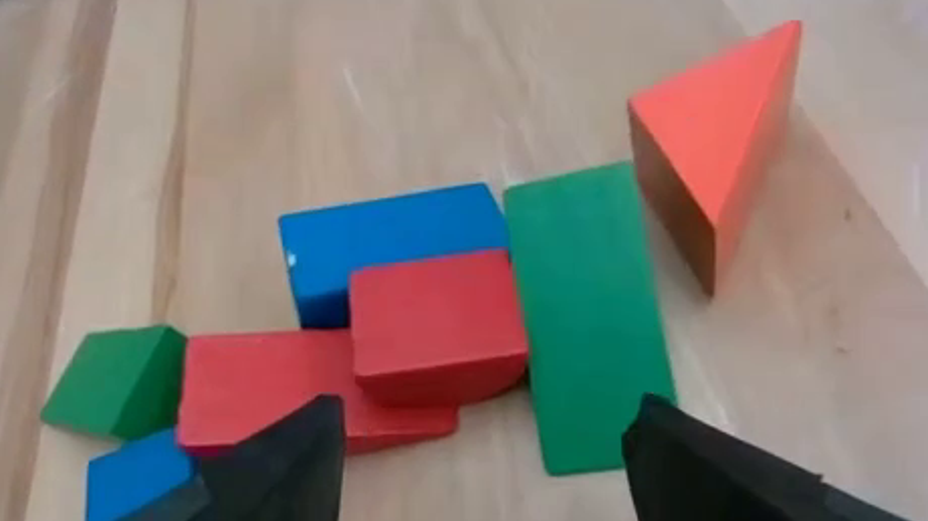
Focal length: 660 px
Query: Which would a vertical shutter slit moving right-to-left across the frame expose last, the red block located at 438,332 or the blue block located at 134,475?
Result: the blue block
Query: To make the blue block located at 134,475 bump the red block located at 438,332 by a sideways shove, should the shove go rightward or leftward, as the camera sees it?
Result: rightward
